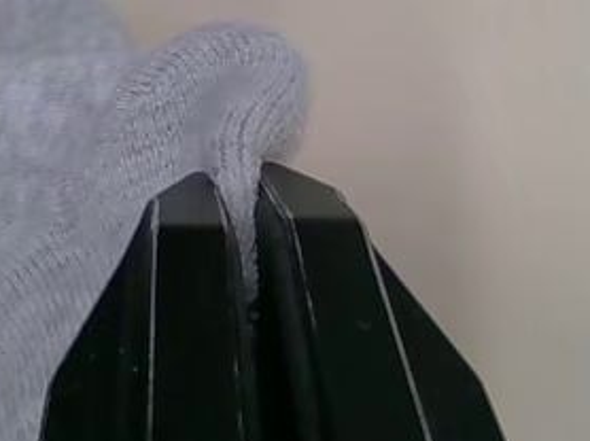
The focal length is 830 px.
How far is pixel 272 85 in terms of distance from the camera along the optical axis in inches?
4.22

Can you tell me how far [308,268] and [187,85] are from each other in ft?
0.151

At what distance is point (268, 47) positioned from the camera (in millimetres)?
113

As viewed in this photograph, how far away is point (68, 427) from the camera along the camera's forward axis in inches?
2.41

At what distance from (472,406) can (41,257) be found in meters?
0.063

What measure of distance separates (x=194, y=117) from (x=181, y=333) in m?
0.047

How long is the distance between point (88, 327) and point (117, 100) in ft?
0.184

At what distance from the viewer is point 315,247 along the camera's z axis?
74 millimetres

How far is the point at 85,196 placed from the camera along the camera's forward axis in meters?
0.111

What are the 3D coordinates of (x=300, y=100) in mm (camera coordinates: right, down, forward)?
(1, -16, 112)

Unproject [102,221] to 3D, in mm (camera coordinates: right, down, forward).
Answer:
(-25, 0, 108)

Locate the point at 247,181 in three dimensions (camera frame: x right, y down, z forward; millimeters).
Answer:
(-5, -4, 89)

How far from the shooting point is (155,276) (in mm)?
69

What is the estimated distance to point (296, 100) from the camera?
4.32 inches

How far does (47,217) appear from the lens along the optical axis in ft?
0.366

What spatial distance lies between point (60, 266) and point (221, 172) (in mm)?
29

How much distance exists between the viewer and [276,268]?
7.5cm
